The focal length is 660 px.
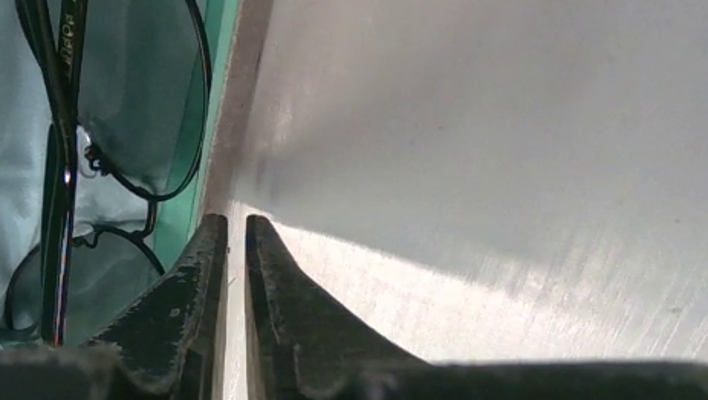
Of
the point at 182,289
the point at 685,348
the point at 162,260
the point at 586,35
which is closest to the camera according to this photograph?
the point at 182,289

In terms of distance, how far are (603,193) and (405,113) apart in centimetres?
4.0

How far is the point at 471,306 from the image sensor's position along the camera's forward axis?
15.2cm

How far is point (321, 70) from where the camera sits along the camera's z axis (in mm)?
137

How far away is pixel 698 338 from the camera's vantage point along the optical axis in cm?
14.2

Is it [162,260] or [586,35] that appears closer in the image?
[586,35]

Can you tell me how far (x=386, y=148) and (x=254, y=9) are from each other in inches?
1.58

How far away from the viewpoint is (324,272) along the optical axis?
0.522 feet

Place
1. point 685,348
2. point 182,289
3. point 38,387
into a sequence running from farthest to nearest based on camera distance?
point 685,348
point 182,289
point 38,387

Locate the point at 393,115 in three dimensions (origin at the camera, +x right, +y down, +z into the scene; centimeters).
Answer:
(0.8, -1.8, 13.8)

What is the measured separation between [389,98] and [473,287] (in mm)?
46

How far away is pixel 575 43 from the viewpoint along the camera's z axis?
0.12 meters

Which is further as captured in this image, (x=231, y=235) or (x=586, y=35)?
(x=231, y=235)

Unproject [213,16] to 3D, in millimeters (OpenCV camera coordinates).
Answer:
(-30, -39, 135)

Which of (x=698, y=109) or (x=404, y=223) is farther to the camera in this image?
(x=404, y=223)

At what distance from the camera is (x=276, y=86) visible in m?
0.14

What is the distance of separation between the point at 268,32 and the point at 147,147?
4.2 centimetres

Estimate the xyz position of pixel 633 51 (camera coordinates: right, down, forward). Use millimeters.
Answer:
(48, -26, 122)

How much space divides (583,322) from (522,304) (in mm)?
12

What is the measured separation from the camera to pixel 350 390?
3.6 centimetres

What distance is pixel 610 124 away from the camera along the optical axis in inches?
5.04

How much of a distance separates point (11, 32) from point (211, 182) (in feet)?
0.19

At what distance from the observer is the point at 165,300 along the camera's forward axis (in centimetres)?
9.2
